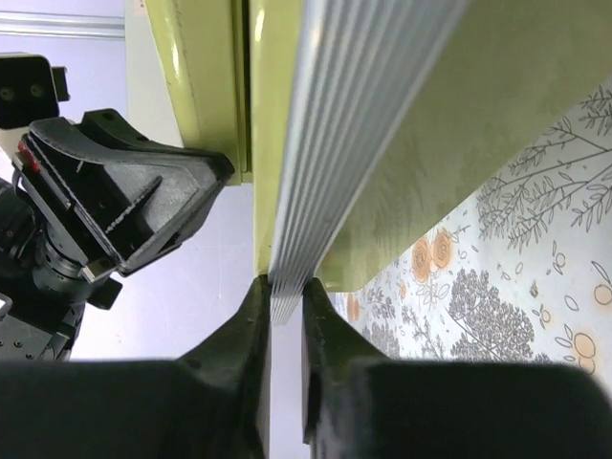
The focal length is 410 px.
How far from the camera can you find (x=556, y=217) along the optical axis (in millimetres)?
193

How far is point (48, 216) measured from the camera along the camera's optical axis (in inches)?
9.26

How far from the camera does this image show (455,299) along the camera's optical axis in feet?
0.942

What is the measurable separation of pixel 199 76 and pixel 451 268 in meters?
0.214

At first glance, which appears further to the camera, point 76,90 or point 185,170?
point 76,90

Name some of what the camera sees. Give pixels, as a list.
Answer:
- ribbed silver handle (339, 143)

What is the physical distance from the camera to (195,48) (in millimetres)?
145

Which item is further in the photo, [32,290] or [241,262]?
[241,262]

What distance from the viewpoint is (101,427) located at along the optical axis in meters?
0.030

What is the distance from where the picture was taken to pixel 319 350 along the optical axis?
0.273 ft

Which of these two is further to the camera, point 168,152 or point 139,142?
point 139,142

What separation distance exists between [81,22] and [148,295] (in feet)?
1.678

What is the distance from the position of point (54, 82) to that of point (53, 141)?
0.242 feet

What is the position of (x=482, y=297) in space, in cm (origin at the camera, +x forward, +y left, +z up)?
(25.2, -10.6, -4.1)

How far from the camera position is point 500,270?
0.235 m

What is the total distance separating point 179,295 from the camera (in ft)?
2.599

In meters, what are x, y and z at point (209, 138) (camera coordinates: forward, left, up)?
(0.198, 0.046, 0.044)

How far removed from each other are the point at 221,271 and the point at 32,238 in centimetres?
51.5
